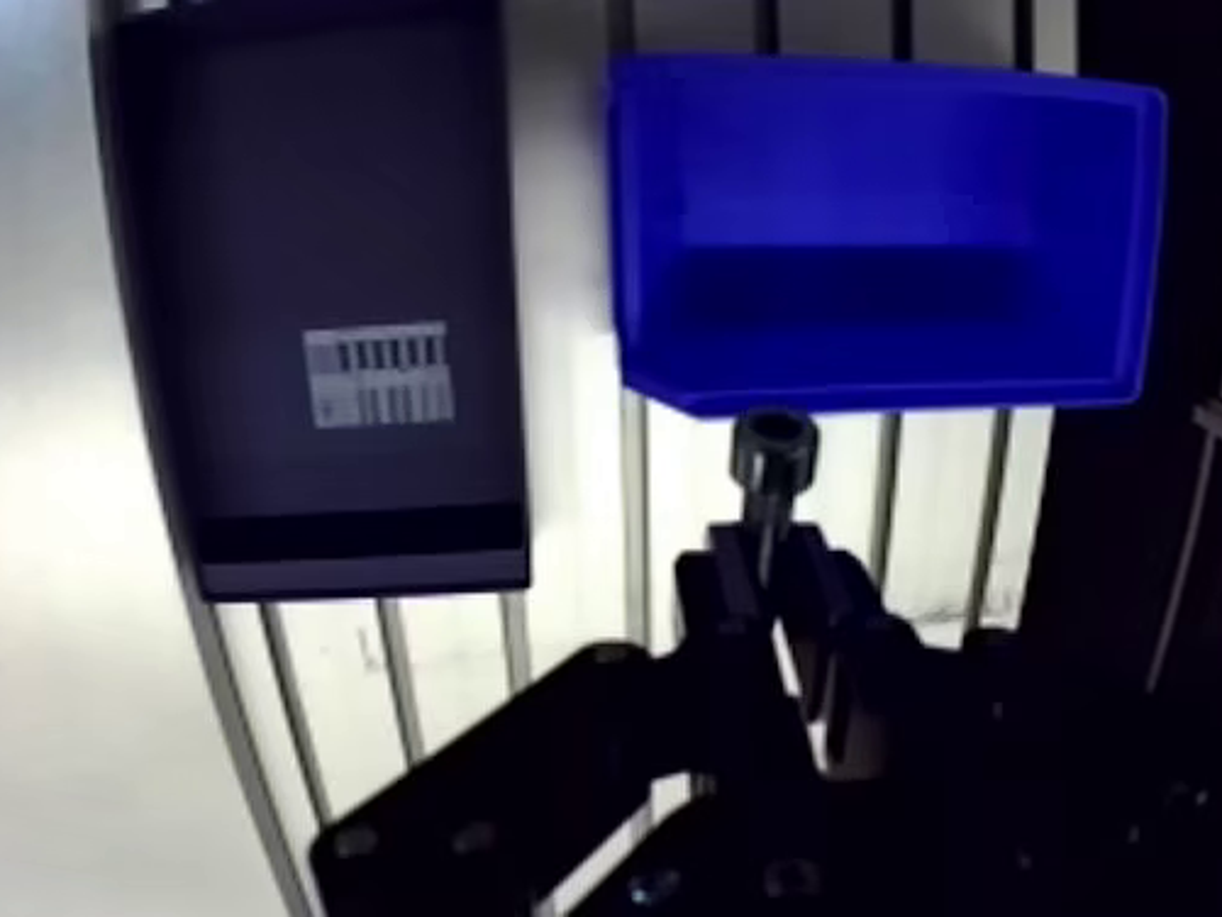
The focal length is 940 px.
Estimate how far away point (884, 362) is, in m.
0.288
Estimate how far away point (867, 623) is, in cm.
13.6
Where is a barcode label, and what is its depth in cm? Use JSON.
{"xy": [379, 379], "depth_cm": 32.1}
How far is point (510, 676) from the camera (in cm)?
38.9
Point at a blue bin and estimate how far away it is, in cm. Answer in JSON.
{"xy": [879, 362], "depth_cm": 28.9}
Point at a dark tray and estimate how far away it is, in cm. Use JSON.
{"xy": [301, 193], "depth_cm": 29.4}
